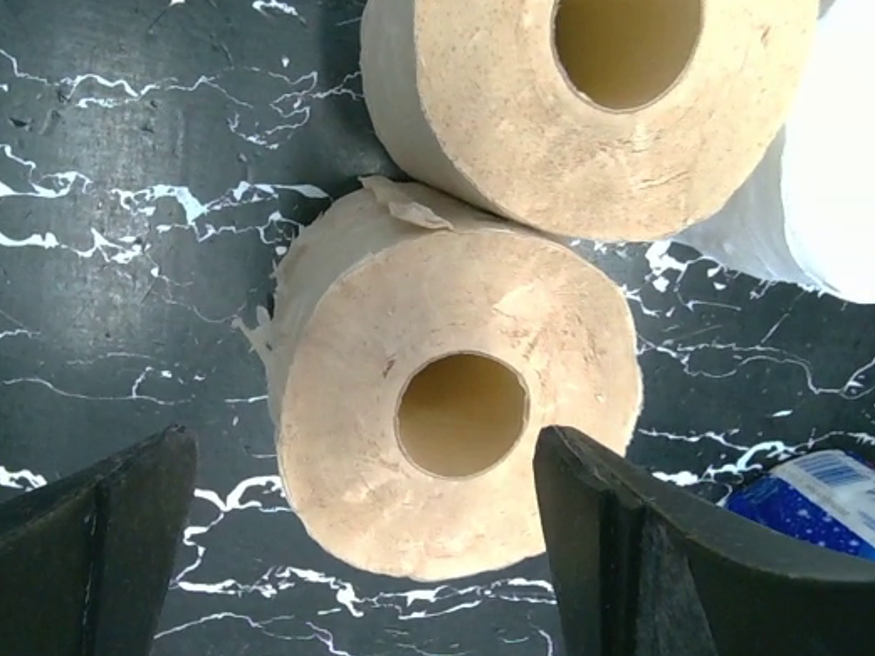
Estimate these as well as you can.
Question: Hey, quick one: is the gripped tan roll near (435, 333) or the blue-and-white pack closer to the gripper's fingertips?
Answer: gripped tan roll

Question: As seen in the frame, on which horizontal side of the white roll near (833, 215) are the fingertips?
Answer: left

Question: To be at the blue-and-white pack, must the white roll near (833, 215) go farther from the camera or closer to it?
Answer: farther

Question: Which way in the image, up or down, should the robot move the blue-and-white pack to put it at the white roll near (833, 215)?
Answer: up

